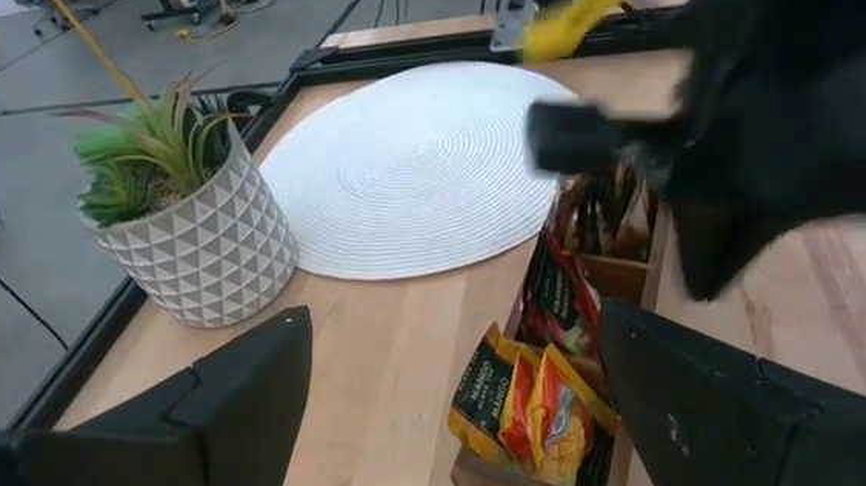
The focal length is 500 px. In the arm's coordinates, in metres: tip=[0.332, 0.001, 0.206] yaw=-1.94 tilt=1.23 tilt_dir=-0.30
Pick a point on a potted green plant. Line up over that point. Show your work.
Potted green plant: pixel (182, 216)
Where the gripper would land: below the picture
Error right in the picture ≈ -0.186 m
Error up in the picture ≈ 0.195 m
Picture right, in the arm's axes = (cos(yaw), sin(yaw)) = (cos(-1.94), sin(-1.94)) = (-0.361, -0.933)
Picture up, in the arm's axes = (-sin(yaw), cos(yaw)) = (0.933, -0.361)
Move = error right * picture right + error up * picture up = -0.186 * (-0.361, -0.933) + 0.195 * (0.933, -0.361) = (0.249, 0.103) m
Target = tip + move = (0.332, 0.001) + (0.249, 0.103) = (0.581, 0.104) m
Distance to move = sqrt(0.249^2 + 0.103^2) = 0.269 m
Lined up already (within 0.02 m)? 0.269 >= 0.02, so no
